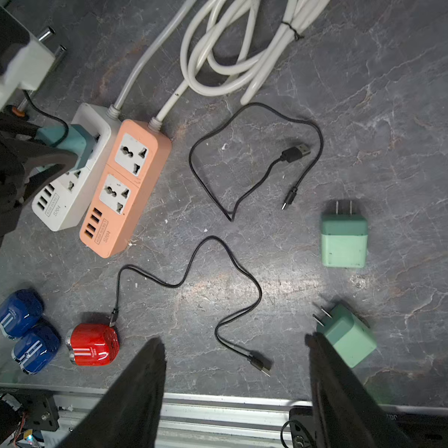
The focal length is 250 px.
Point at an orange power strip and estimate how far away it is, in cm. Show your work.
Pixel: (141, 148)
Endpoints: (96, 252), (149, 128)
Apparent size = √((149 − 96)² + (252 − 128)²) = 135 px
Physical size ≈ 15.9 cm
Depth = focal length × physical size ÷ apparent size = 250 × 15.9 ÷ 135 = 29.4 cm
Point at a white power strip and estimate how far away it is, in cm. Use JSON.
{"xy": [61, 202], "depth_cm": 31.4}
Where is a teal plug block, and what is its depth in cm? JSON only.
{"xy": [350, 336], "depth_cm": 25.8}
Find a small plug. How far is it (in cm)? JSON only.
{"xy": [298, 151], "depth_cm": 24.4}
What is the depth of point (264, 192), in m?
0.279
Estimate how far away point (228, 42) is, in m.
0.259
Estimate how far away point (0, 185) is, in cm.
16.7
